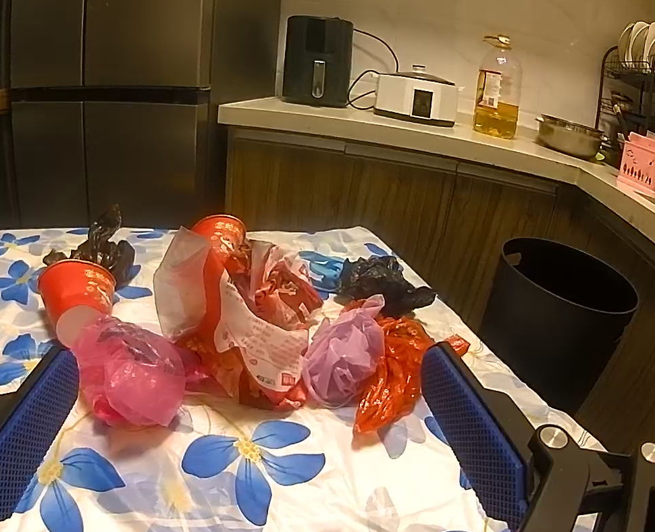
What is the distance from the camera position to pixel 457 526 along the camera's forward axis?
26.0cm

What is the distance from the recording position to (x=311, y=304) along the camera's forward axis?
427 millimetres

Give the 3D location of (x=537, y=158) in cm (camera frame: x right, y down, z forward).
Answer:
(55.1, -25.7, 95.7)

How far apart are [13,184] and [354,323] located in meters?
1.38

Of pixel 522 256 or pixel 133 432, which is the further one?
pixel 522 256

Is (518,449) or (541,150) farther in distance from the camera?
(541,150)

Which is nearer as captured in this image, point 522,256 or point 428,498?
point 428,498

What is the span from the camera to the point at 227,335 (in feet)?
0.96

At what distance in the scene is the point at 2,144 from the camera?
107.2 centimetres

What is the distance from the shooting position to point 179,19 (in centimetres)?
81.9

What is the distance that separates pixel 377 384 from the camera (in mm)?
346

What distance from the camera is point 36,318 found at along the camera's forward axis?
35.1 cm

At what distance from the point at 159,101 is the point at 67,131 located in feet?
1.09

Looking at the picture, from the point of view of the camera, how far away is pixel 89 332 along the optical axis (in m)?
0.26

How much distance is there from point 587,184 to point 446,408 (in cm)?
102.3

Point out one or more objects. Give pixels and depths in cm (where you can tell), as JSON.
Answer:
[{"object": "mauve bag", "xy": [345, 355], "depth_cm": 33.2}, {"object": "bin", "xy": [554, 314], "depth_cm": 44.0}, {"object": "orange-red bag", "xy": [392, 368], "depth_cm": 34.7}, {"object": "flowered tablecloth", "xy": [223, 530], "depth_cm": 22.1}, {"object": "tall fridge", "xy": [129, 11], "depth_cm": 81.5}, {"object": "black bag", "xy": [379, 284]}]

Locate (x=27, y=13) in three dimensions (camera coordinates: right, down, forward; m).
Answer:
(-0.865, -0.760, 0.836)

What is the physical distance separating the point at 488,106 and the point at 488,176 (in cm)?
38.0
